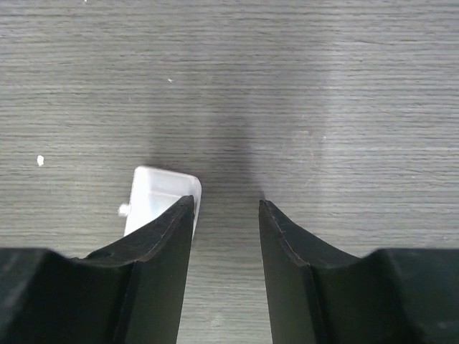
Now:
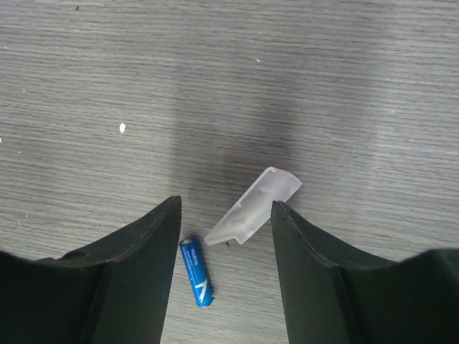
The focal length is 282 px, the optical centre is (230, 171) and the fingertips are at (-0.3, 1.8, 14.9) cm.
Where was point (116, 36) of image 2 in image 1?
[20, 67]
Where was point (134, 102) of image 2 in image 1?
[49, 132]
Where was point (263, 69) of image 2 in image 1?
[176, 88]
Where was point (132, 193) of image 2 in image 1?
[61, 227]
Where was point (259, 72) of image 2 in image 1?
[173, 91]
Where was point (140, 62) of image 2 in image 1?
[50, 92]
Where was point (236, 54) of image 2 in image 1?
[147, 76]
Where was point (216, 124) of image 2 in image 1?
[138, 146]
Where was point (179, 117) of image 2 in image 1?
[99, 143]
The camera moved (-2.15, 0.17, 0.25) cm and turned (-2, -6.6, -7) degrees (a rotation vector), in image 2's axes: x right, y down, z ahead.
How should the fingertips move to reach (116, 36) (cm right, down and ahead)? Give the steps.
Same point in image 1: (20, 67)
Lens distortion: small
With the camera's turn undone = (20, 67) rotated by (2, 6.6, 7) degrees = (78, 42)
Shift in x = 78 - 116 = -38 px
Pixels from centre = 78 - 230 = -152 px
Depth = (focal length · move right - pixels from centre · move ahead) / shift = (282 · (-2.15) - (-152) · 0.25) / (-38) = (-606.3 - (-38)) / (-38) = -568.3 / (-38) = 15.0 cm
Right of the camera = (x - centre x) · depth / focal length = (116 - 230) · 15.0 / 282 = -6.1 cm
Down from the camera = (y - centre y) · depth / focal length = (36 - 171) · 15.0 / 282 = -7.2 cm
Offset = (right, down, depth) - fingertips = (-6.1, -7.2, 15.0) - (-0.3, 1.8, 14.9) = (-5.8, -9.0, 0.1) cm
Would closing now pinch that exact spot? no
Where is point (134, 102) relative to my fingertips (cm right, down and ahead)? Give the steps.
Same point in image 1: (49, 132)
Lens distortion: small
With the camera's turn undone = (49, 132) rotated by (2, 6.6, 7) degrees = (97, 106)
Shift in x = 97 - 134 = -37 px
Pixels from centre = 97 - 230 = -133 px
Depth = (focal length · move right - pixels from centre · move ahead) / shift = (282 · (-2.15) - (-133) · 0.25) / (-37) = (-606.3 - (-33.25)) / (-37) = -573.05 / (-37) = 15.5 cm
Right of the camera = (x - centre x) · depth / focal length = (134 - 230) · 15.5 / 282 = -5.3 cm
Down from the camera = (y - centre y) · depth / focal length = (102 - 171) · 15.5 / 282 = -3.8 cm
Offset = (right, down, depth) - fingertips = (-5.3, -3.8, 15.5) - (-0.3, 1.8, 14.9) = (-5.0, -5.6, 0.6) cm
Would closing now pinch that exact spot? no
